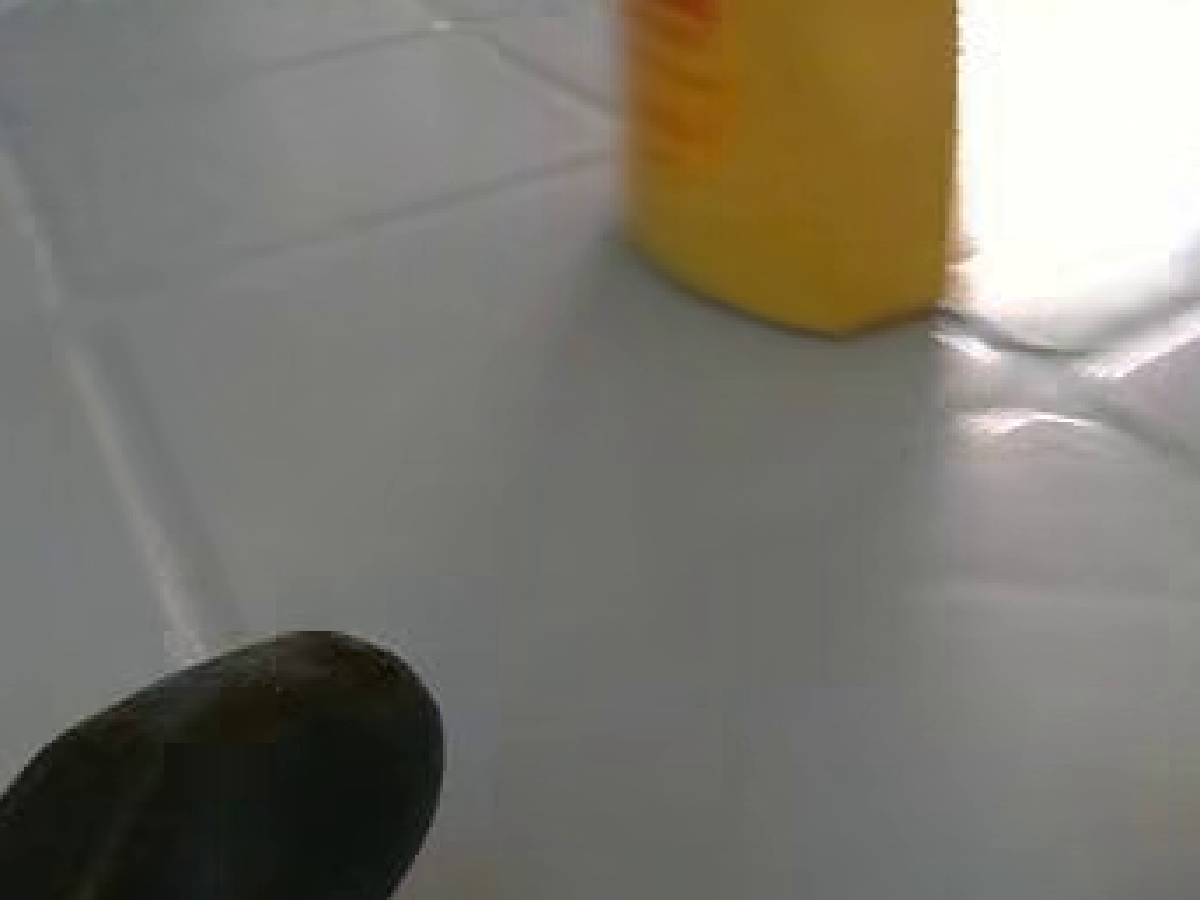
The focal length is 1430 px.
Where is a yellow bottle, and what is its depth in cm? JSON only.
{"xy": [793, 36], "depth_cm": 17.8}
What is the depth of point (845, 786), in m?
0.132
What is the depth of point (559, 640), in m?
0.152
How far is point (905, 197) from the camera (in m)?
0.192
